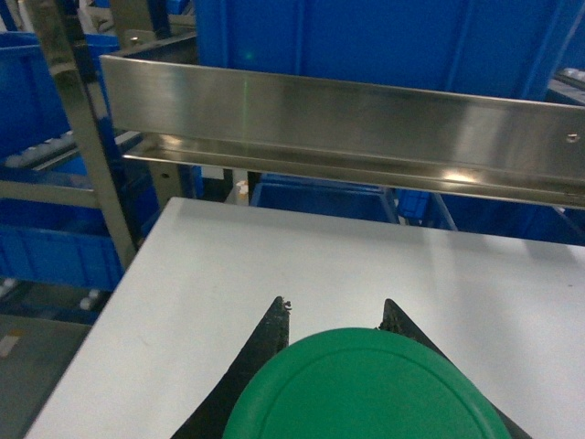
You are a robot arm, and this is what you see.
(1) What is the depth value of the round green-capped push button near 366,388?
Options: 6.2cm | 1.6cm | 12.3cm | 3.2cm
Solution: 6.2cm
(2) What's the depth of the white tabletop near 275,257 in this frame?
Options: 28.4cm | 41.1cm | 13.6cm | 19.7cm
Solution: 41.1cm
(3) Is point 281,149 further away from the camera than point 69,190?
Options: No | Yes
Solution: No
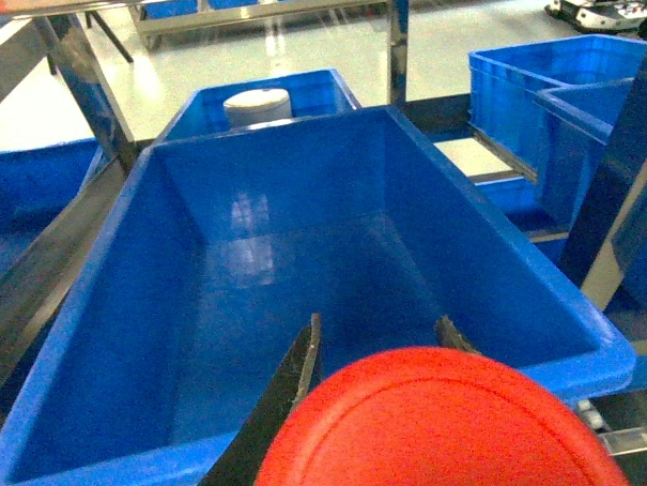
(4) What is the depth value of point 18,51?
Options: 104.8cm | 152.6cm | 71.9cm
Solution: 71.9cm
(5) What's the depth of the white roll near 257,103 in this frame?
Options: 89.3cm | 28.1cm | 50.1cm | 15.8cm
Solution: 89.3cm
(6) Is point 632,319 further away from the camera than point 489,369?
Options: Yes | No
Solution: Yes
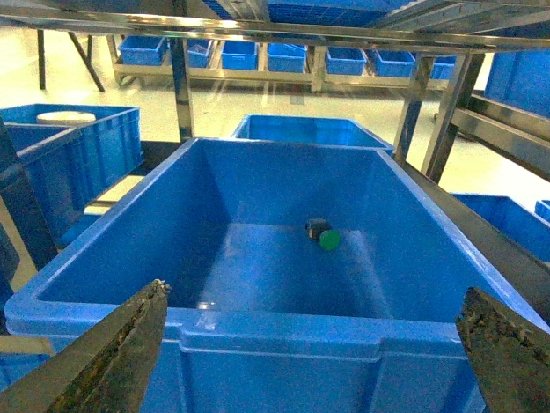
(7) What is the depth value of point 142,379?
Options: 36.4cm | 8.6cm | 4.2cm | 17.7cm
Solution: 8.6cm
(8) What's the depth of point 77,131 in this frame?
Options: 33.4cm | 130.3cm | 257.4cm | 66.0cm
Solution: 66.0cm
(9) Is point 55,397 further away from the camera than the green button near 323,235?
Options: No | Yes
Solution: No
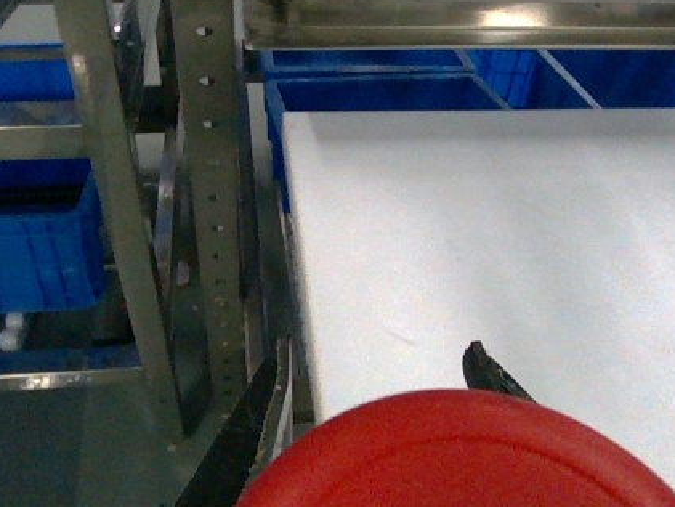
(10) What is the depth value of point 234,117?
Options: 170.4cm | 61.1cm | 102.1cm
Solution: 61.1cm
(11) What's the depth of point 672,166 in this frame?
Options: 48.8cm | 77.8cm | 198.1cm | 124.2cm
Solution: 48.8cm
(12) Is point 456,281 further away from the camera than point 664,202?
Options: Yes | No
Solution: No
